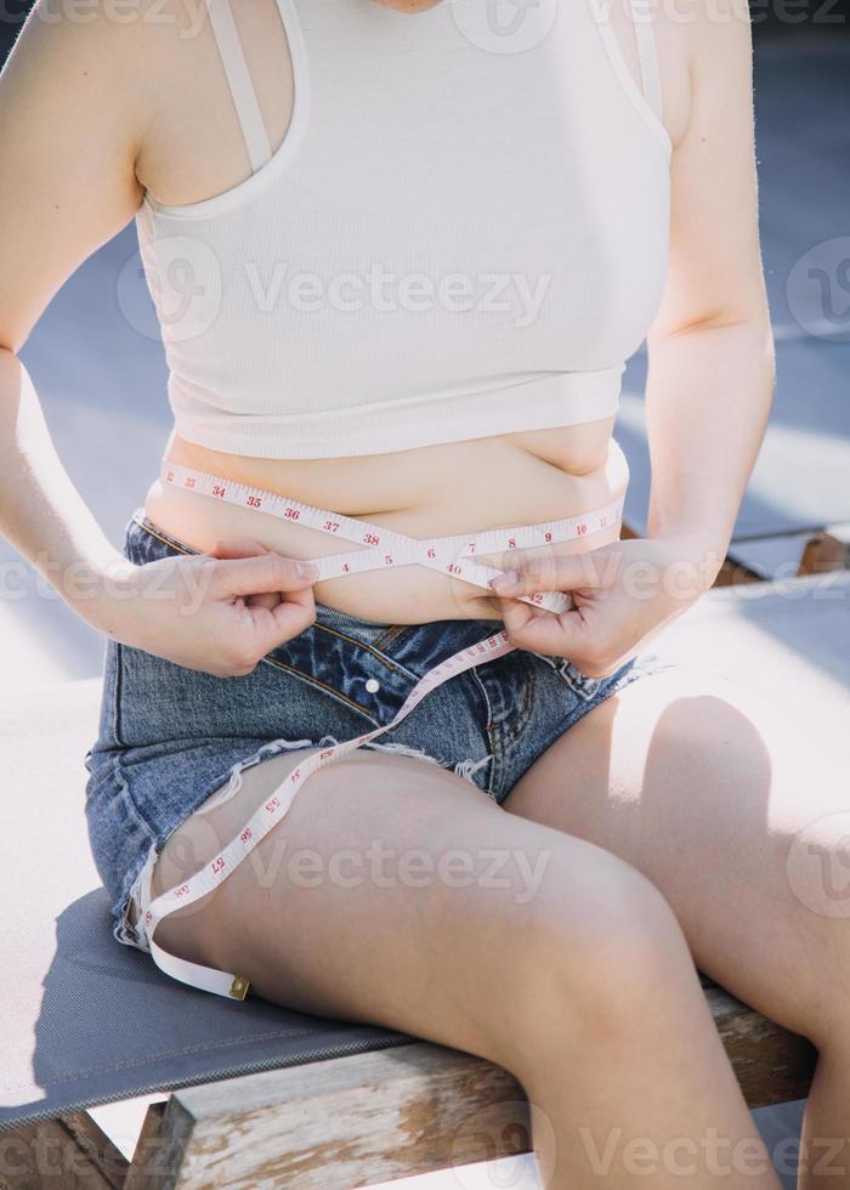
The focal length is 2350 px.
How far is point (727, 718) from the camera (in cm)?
155.4
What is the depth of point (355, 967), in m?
1.376
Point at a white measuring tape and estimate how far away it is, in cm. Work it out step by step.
Position in the image: (434, 678)
Opposite edges: (153, 958), (619, 499)
Apparent size = √((619 - 153)² + (958 - 499)²) = 654 px
True size ≈ 42.0 cm
Distance from the camera = focal length × true size / apparent size = 2350 × 42.0 / 654 = 150.9 cm
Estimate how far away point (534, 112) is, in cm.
149.6
